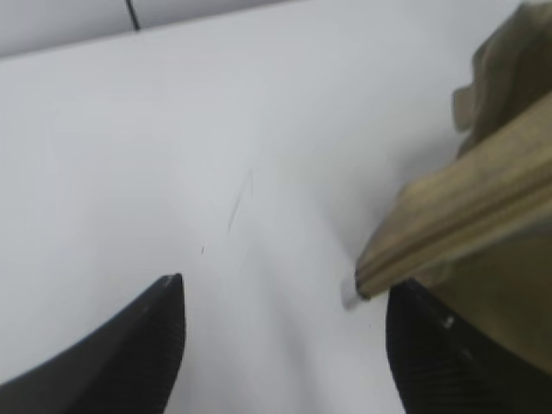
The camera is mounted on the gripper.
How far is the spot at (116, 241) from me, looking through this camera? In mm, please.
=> 251 millimeters.
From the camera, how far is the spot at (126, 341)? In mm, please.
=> 83 millimeters.
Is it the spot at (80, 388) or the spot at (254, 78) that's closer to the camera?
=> The spot at (80, 388).
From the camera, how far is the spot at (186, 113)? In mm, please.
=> 315 millimeters.
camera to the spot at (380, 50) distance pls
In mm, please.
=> 376 millimeters.
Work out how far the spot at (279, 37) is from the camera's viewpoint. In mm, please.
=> 379 millimeters.
